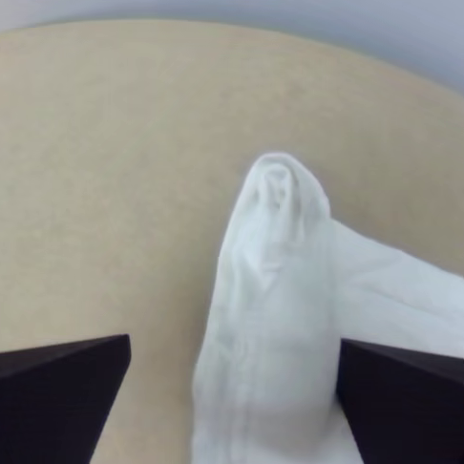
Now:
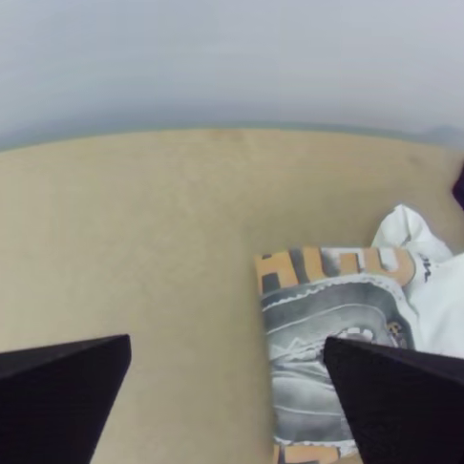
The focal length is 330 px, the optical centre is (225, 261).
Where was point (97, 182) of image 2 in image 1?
[450, 147]
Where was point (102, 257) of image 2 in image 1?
out of view
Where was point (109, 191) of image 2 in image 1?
out of view
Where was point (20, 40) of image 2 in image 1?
out of view
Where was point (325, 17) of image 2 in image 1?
out of view
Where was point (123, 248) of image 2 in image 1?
out of view
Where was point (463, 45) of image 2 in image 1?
out of view
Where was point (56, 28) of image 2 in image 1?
out of view
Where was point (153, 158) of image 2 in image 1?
out of view
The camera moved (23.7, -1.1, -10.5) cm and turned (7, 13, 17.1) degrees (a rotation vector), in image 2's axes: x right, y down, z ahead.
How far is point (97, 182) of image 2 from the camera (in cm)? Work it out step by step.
In image 1: (450, 147)
Lens distortion: too large to triangulate
Depth by eye ≈ 34.4 cm
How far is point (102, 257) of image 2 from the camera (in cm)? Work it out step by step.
In image 1: out of view, so can't triangulate
Depth by eye ≈ 31.2 cm
